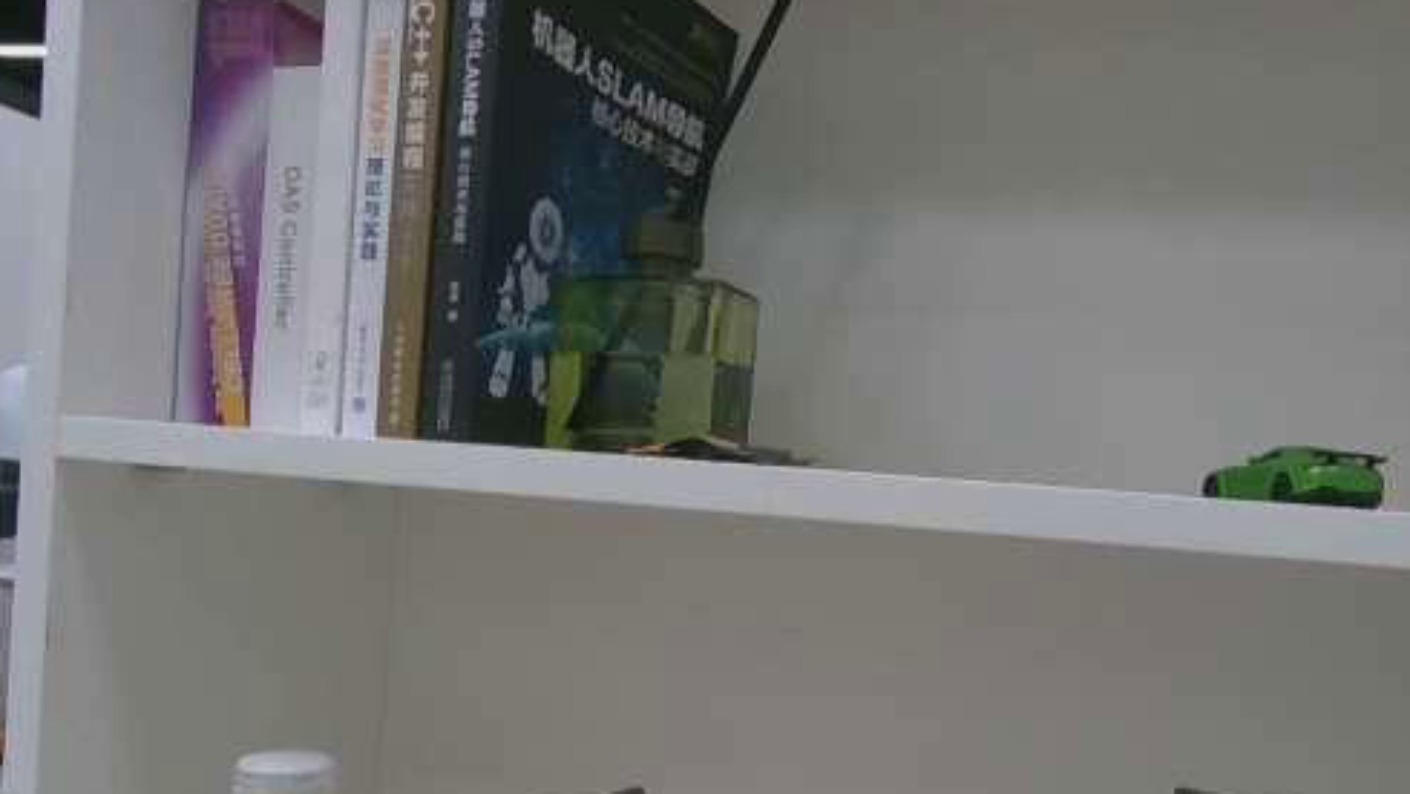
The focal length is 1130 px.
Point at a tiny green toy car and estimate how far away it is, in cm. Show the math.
Pixel: (1296, 476)
Edges: (1216, 470), (1386, 480)
Span in pixels = √((1386 − 1216)² + (480 − 470)²) = 170 px
Physical span ≈ 6.4 cm
Distance = focal length × physical span / span in pixels = 1130 × 6.4 / 170 = 42.5 cm
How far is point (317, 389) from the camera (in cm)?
49.9
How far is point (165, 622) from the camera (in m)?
0.530
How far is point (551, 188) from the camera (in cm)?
52.2
